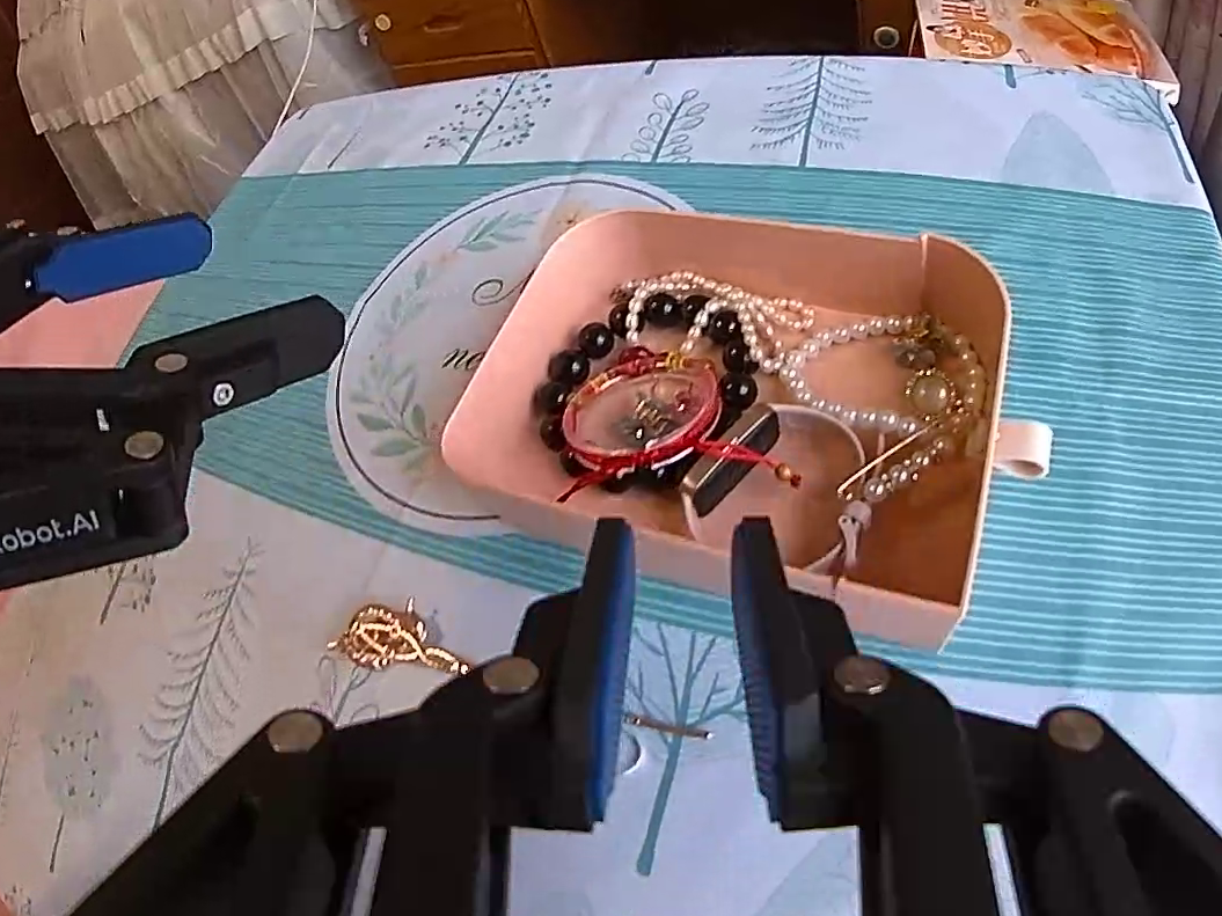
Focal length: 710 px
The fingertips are 11.0 centimeters off the work surface.
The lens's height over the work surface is 23.3 centimeters.
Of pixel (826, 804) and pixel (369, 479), pixel (826, 804) is higher.
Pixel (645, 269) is 1.5 centimeters above the work surface.
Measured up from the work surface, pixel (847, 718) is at 14.7 centimeters.
